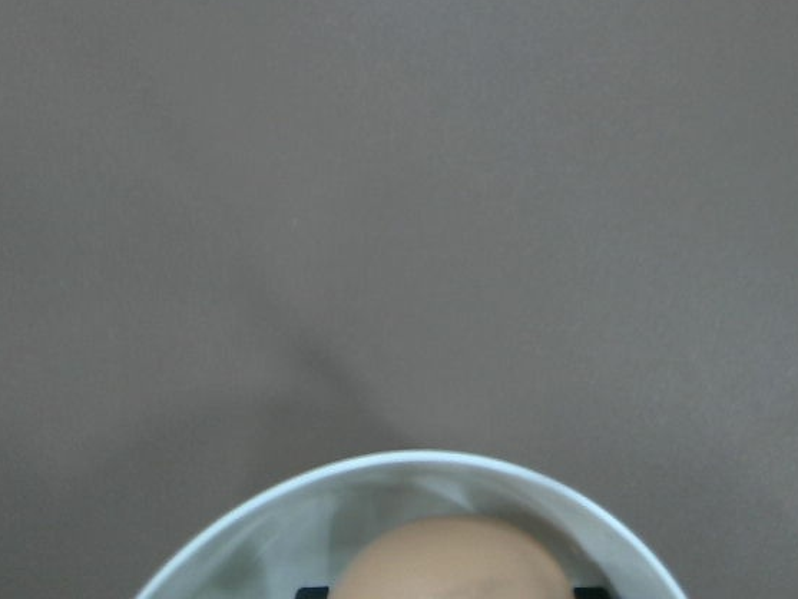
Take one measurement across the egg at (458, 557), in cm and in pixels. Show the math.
Actual size ≈ 4.4 cm
Endpoints: (356, 557), (550, 557)
Size in the image = 550 - 356 = 194 px
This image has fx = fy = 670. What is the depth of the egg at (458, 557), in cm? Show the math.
Depth = focal length · actual size / size in the image = 670 · 4.4 / 194 = 15.2 cm
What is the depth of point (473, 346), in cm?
17.2
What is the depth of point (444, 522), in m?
0.15
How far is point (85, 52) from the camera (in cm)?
17.0
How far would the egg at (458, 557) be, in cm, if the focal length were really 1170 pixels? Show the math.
Depth = focal length · actual size / size in the image = 1170 · 4.4 / 194 = 26.5 cm
